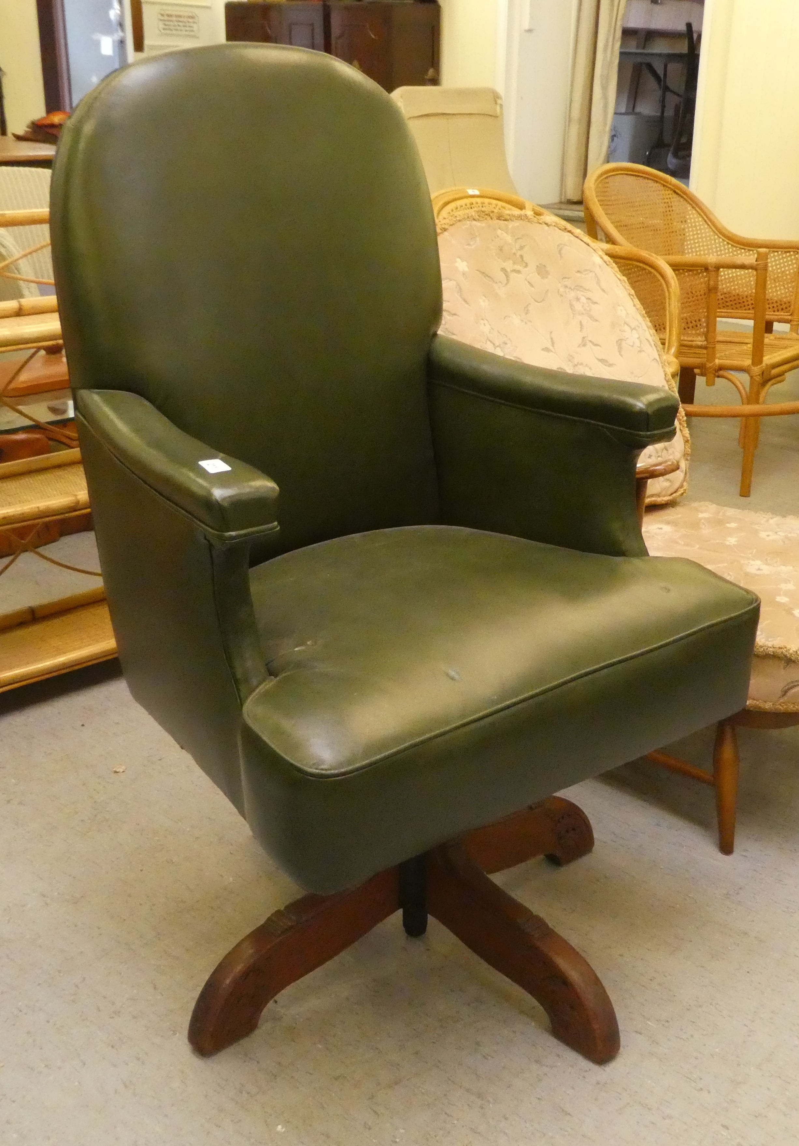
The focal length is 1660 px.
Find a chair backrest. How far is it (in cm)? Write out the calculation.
Position in the image: (258, 270)
Edges: (151, 61), (389, 525)
Span in the image = sqrt((389 - 151)^2 + (525 - 61)^2) = 521 px
Real span ≈ 58.5 cm
Distance from the camera = focal length * real span / span in the image = 1660 * 58.5 / 521 = 186.4 cm
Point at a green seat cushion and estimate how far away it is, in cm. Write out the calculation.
Position in the image: (467, 682)
Edges: (247, 741), (756, 604)
Span in the image = sqrt((756 - 247)^2 + (741 - 604)^2) = 527 px
Real span ≈ 51.7 cm
Distance from the camera = focal length * real span / span in the image = 1660 * 51.7 / 527 = 162.9 cm
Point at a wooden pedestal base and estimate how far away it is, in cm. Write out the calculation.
Position in the image: (444, 900)
Edges: (213, 972), (592, 845)
Span in the image = sqrt((592 - 213)^2 + (972 - 845)^2) = 400 px
Real span ≈ 43.1 cm
Distance from the camera = focal length * real span / span in the image = 1660 * 43.1 / 400 = 178.9 cm
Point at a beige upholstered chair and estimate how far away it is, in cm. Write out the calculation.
Position in the image: (550, 305)
Edges: (443, 193), (688, 452)
Span in the image = sqrt((688 - 443)^2 + (452 - 193)^2) = 357 px
Real span ≈ 49.3 cm
Distance from the camera = focal length * real span / span in the image = 1660 * 49.3 / 357 = 229.2 cm
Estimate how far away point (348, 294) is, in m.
1.910
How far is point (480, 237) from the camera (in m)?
2.247
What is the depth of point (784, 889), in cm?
200.7
